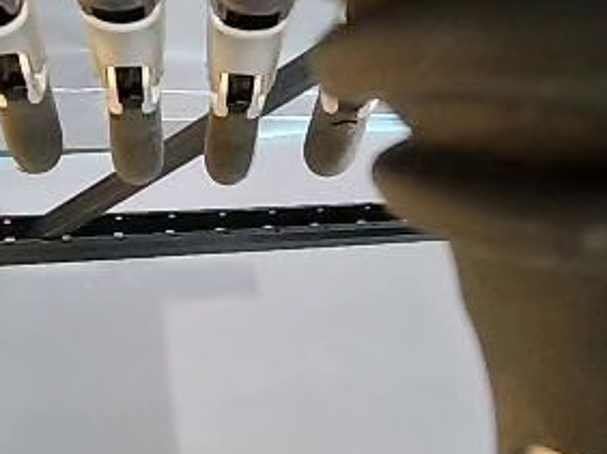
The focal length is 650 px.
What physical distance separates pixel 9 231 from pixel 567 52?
24.16 inches

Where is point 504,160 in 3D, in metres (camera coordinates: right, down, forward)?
(0.019, -0.006, 0.068)

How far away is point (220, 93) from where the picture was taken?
0.147 meters

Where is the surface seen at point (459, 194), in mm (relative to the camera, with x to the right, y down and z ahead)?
(16, -3, 70)

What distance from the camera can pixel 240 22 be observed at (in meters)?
0.118

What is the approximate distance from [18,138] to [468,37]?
12.1 centimetres

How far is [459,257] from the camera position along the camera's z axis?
0.245 ft

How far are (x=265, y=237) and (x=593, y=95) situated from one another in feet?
2.073

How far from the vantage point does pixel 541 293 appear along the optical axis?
0.224 feet

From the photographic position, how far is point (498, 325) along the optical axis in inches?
2.93

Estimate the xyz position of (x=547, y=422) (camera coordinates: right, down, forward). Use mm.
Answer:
(25, 21, 73)

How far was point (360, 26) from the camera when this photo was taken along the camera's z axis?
0.236ft

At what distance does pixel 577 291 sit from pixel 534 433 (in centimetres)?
1.8

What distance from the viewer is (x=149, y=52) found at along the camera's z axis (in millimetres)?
141

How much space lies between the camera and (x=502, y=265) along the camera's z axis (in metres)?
0.070

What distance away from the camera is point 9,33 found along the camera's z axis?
12.4 centimetres
